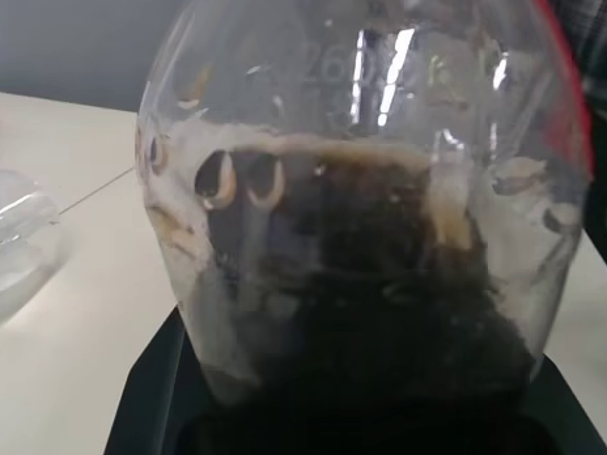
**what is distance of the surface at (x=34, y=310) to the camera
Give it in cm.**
About 28.2 centimeters

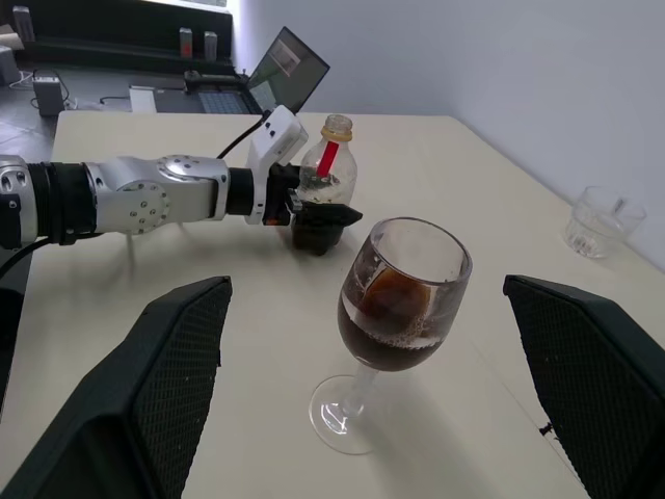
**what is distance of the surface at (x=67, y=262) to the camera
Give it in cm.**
About 39.4 centimeters

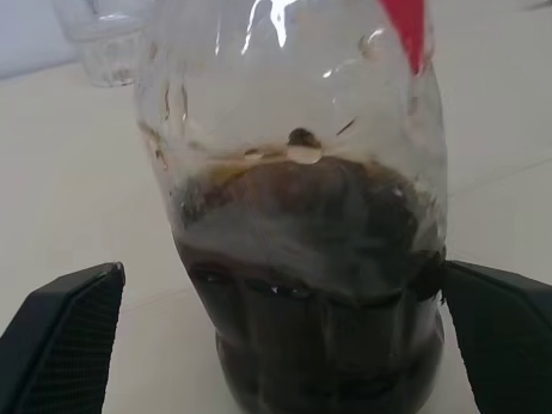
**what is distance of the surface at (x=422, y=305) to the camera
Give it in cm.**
About 10.2 centimeters

